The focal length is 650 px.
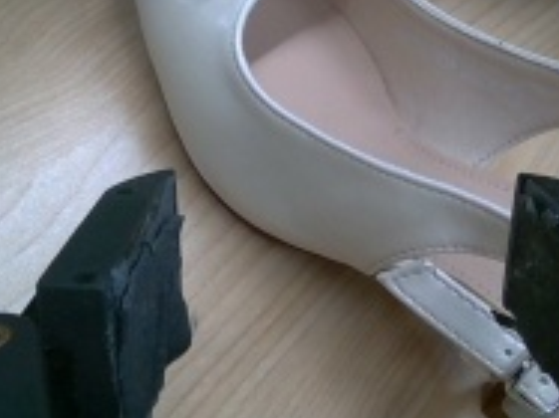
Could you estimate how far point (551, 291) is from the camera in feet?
0.295

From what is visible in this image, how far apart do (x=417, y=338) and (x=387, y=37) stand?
0.305ft

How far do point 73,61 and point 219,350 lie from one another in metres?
0.092

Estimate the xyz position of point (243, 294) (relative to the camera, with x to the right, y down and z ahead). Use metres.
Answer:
(-0.010, 0.024, 0.180)

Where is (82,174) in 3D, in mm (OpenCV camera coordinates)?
(-53, -9, 174)

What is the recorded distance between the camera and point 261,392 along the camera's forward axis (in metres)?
0.171

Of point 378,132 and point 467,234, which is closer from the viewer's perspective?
point 467,234

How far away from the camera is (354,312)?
0.191m

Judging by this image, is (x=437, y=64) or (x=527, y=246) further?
(x=437, y=64)

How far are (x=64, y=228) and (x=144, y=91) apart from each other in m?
0.049

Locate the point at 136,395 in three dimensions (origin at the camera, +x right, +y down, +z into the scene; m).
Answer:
(-0.017, 0.022, 0.075)

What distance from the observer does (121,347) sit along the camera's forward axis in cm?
7.2

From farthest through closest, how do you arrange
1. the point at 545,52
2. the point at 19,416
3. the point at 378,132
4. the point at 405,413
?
the point at 545,52, the point at 378,132, the point at 405,413, the point at 19,416

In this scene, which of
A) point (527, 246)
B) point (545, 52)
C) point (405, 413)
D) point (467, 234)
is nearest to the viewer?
point (527, 246)

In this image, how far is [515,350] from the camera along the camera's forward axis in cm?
11.7

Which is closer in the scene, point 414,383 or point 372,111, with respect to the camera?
point 414,383

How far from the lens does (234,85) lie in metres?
0.161

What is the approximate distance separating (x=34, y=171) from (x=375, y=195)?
8.9 cm

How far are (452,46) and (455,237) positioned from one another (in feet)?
0.236

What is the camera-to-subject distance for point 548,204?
0.091 metres

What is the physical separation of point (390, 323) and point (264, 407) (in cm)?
4.8

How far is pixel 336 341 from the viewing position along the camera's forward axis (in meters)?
0.186

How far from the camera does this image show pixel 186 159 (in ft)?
0.617
